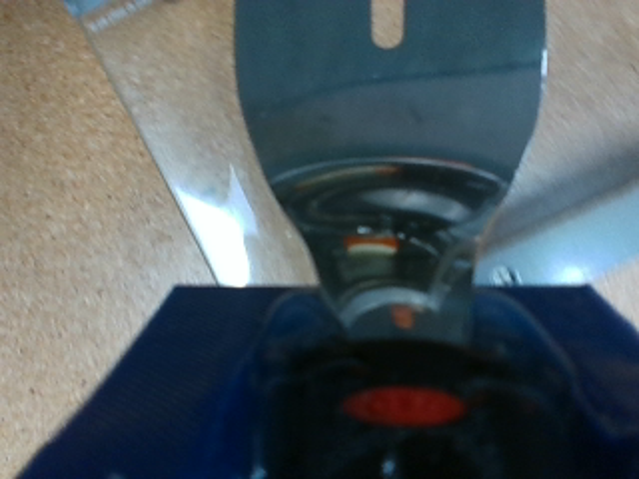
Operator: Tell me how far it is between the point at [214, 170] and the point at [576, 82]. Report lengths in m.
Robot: 0.155 m
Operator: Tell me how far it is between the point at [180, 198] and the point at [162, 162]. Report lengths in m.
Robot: 0.017 m
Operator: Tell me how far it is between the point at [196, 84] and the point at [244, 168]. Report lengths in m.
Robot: 0.041 m
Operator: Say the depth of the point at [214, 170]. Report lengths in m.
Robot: 0.265 m
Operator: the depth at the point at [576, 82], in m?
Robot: 0.250 m
